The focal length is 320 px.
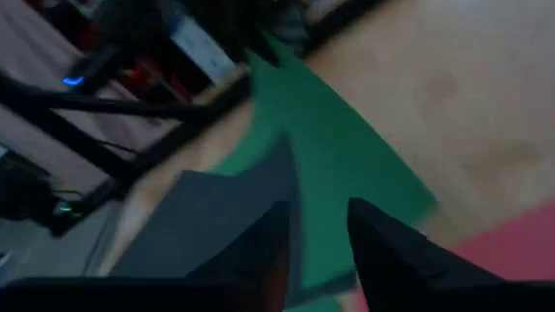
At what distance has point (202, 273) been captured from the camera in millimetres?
60

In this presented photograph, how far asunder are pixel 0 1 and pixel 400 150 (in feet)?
7.68

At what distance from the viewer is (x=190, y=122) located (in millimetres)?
575

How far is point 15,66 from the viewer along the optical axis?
189.3 cm

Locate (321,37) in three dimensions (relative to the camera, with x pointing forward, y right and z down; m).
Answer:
(0.499, 0.070, -0.188)

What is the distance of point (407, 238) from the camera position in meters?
0.07

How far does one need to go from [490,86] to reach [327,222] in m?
0.17

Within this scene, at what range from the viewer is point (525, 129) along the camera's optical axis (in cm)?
21.0

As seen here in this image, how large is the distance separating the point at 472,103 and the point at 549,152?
0.07 meters

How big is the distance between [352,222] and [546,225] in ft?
0.48

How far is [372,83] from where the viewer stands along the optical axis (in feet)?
1.17

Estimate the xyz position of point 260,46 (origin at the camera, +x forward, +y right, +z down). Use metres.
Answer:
(0.251, -0.013, -0.087)

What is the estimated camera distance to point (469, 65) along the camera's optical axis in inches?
11.01

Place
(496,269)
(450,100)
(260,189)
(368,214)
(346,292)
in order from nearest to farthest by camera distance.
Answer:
(368,214) → (496,269) → (346,292) → (450,100) → (260,189)

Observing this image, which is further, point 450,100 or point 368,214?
point 450,100

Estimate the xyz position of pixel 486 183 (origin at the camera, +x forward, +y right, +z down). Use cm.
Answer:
(20.3, 13.8, 1.8)

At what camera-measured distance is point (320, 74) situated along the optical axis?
0.45 m

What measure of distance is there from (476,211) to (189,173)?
0.41 meters

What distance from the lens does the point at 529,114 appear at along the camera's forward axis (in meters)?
0.21

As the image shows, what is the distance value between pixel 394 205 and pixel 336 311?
0.275ft

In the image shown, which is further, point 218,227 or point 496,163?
point 218,227

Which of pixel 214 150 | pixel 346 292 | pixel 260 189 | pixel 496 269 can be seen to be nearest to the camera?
pixel 496 269

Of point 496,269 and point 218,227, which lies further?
point 218,227
